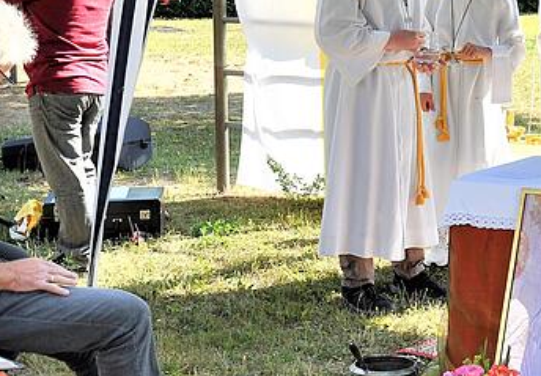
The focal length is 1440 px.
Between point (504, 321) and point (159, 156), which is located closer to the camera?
point (504, 321)

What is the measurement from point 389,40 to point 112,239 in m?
2.50

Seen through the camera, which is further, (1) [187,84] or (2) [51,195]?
(1) [187,84]

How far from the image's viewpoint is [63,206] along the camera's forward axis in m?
7.92

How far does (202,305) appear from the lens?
272 inches

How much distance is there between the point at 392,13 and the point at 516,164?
164 cm

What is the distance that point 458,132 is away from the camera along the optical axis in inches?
292

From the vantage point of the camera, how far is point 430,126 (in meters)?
7.34

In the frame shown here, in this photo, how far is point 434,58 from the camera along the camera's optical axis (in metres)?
6.90

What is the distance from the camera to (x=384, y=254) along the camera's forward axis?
6742 mm

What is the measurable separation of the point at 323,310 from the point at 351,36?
1285 millimetres

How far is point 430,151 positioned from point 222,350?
1.82 meters

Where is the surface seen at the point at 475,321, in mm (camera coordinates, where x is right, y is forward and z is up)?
(717, 4998, -468)

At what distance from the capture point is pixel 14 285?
13.7 feet

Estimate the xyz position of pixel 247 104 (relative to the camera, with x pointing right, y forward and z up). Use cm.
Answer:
(-15, 961, 55)

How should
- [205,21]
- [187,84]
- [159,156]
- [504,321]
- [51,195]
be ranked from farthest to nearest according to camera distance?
[205,21] → [187,84] → [159,156] → [51,195] → [504,321]

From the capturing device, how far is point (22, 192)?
32.2ft

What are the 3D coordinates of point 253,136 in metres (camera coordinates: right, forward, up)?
(-0.11, 9.71, 0.35)

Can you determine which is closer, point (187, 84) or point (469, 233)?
point (469, 233)

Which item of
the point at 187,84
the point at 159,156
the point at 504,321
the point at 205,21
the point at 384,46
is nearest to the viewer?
the point at 504,321

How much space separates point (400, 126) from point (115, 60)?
214 centimetres

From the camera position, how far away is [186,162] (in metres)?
11.2

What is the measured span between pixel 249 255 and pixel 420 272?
3.99ft
